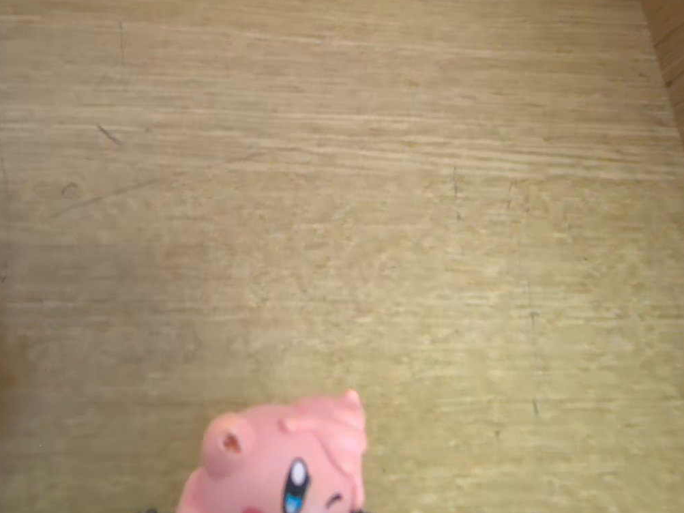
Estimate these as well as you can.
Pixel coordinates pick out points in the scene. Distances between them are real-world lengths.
The Euclidean distance from the spot at pixel column 574, row 314 to the spot at pixel column 668, row 345 measures 31 millimeters.
The distance between the camera and the spot at pixel column 374, row 130 comes out to 159 millimeters.
In camera coordinates, the spot at pixel column 675, row 454 has a depth of 153 millimeters.
